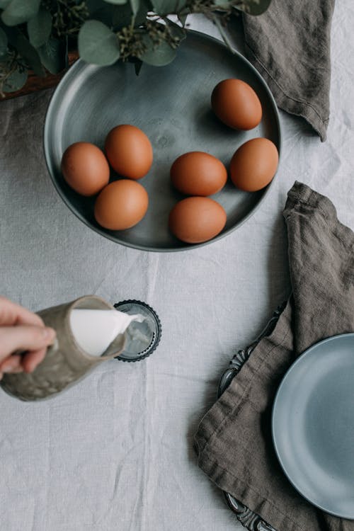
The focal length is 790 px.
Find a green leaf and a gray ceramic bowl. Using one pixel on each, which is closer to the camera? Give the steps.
Green leaf: pixel (98, 44), depth ≈ 69.4 cm
Gray ceramic bowl: pixel (163, 124), depth ≈ 83.9 cm
Compare the depths: 69.4 < 83.9
Closer: green leaf
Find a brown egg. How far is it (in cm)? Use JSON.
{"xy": [197, 219], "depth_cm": 79.0}
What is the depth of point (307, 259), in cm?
89.2
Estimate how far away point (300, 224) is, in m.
0.900
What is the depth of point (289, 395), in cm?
86.4
